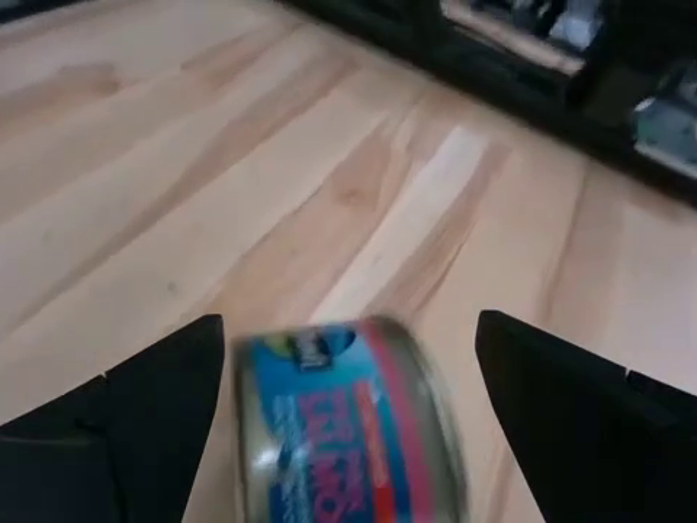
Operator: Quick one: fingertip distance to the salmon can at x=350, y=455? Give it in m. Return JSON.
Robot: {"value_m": 0.025}
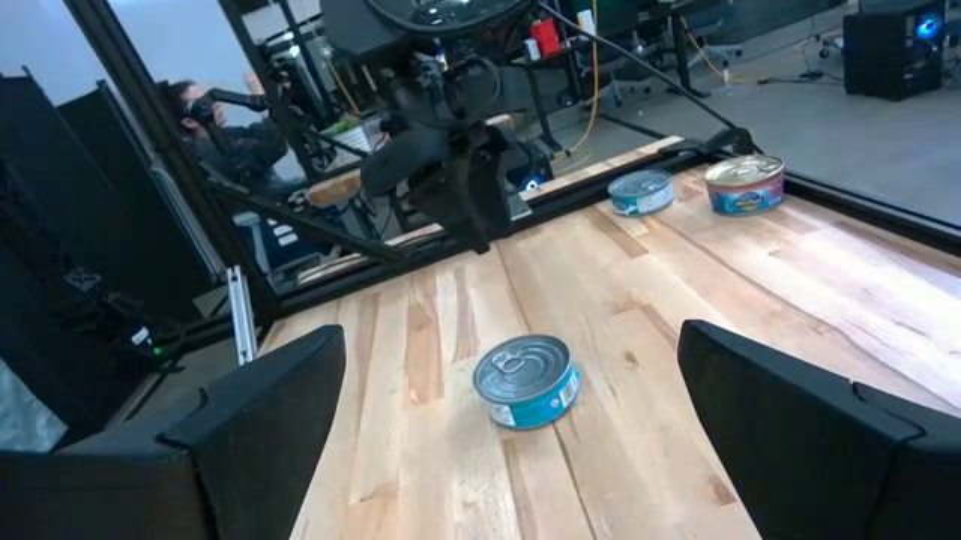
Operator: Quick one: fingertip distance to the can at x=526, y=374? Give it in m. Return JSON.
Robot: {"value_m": 0.307}
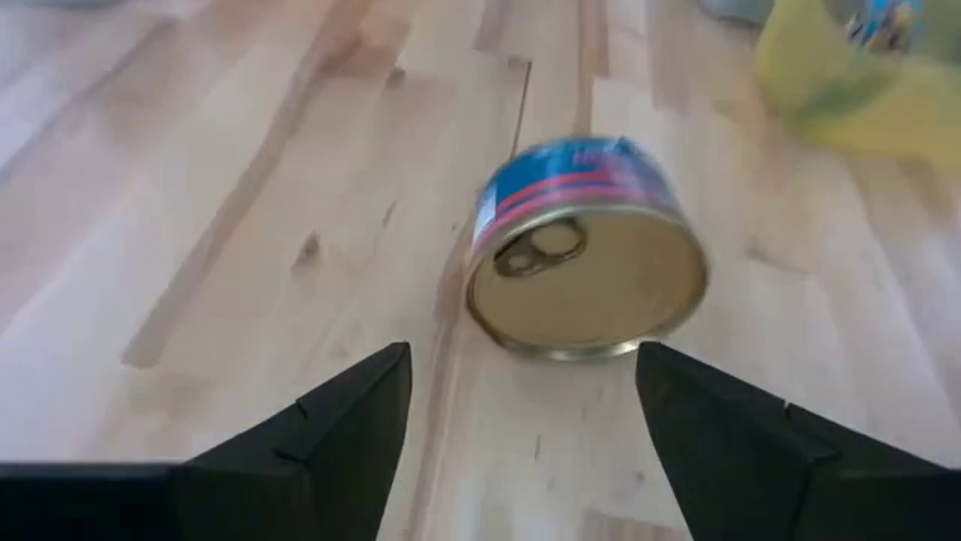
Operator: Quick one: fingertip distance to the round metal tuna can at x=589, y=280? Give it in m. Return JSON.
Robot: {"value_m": 0.071}
